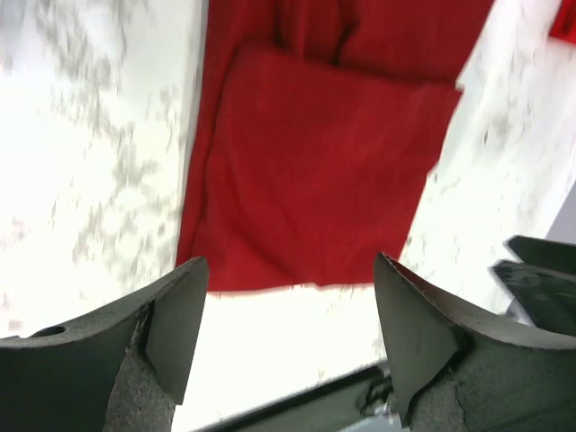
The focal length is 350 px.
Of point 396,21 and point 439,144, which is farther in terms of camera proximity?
point 439,144

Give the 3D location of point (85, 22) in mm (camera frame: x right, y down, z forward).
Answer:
(-118, -111, 197)

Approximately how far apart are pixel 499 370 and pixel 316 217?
9.83 inches

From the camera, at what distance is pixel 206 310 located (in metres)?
0.340

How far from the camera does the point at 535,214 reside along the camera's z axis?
0.563 meters

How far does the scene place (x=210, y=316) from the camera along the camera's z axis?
1.135 feet

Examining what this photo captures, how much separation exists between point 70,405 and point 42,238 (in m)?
0.226

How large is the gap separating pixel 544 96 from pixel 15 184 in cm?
54.1

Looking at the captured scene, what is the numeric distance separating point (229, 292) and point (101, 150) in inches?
5.93

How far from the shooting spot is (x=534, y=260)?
306 mm

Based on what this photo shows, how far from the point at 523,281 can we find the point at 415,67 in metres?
0.186

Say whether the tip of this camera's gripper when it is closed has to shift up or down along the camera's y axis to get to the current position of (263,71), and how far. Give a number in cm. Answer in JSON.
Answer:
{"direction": "up", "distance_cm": 11.3}

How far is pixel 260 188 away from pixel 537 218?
522mm

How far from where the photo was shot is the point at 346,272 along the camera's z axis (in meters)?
0.359

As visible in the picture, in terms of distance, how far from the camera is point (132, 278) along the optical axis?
288 mm

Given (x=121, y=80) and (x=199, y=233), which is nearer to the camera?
(x=121, y=80)

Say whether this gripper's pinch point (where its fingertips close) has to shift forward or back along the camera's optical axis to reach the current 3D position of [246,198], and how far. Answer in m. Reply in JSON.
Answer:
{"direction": "forward", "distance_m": 0.122}

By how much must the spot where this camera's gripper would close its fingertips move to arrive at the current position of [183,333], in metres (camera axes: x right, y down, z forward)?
(-0.034, 0.019, -0.037)

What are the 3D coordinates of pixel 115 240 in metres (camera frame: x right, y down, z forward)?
(-0.135, 0.018, 0.266)

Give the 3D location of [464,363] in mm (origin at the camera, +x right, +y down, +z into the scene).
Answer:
(34, 29, 69)

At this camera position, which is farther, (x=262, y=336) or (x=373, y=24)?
(x=262, y=336)

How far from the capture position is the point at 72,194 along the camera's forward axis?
0.237 m

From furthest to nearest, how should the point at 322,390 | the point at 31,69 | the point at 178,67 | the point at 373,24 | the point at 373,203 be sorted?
the point at 322,390, the point at 373,203, the point at 373,24, the point at 178,67, the point at 31,69

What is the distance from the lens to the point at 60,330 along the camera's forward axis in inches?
2.81

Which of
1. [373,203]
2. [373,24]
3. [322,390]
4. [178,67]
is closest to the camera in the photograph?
[178,67]

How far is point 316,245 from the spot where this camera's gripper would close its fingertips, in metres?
0.174

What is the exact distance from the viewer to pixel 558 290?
232mm
